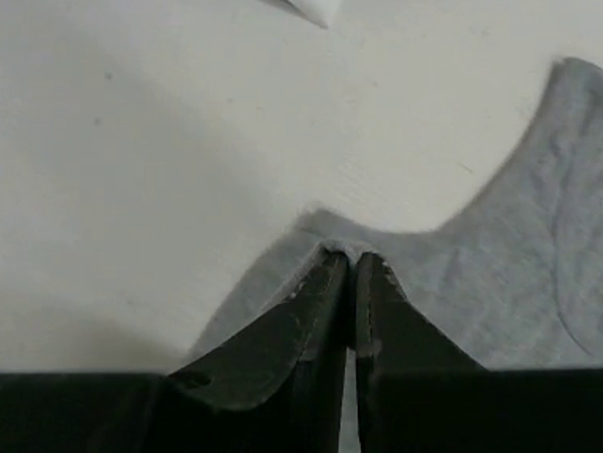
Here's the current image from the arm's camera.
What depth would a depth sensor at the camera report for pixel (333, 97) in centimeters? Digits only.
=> 34.7
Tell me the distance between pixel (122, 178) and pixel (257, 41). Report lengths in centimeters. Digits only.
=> 10.6
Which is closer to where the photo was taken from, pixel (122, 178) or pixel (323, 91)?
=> pixel (122, 178)
